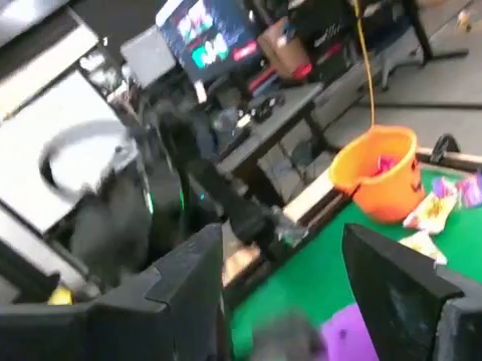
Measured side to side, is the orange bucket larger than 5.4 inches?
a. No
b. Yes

b. Yes

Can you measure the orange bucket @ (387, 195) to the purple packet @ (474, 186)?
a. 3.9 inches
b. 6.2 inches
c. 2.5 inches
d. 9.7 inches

b. 6.2 inches

